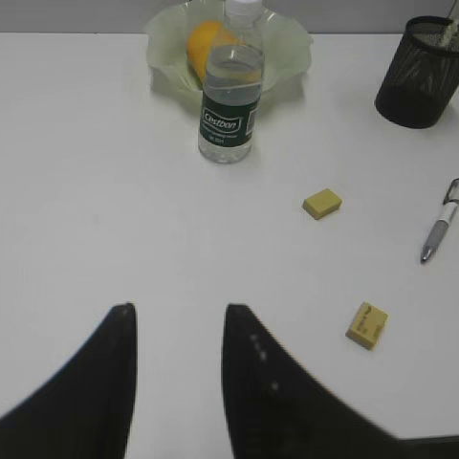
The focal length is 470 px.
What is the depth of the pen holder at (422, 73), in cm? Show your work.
True span: about 7.5 cm
Edges: (393, 58), (458, 85)
Span in the image = sqrt((458 - 393)^2 + (85 - 58)^2) = 70 px
Distance from the camera = focal length * true span / span in the image = 470 * 7.5 / 70 = 50.4 cm
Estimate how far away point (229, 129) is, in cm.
47.4
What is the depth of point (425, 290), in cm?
41.2
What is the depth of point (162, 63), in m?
0.579
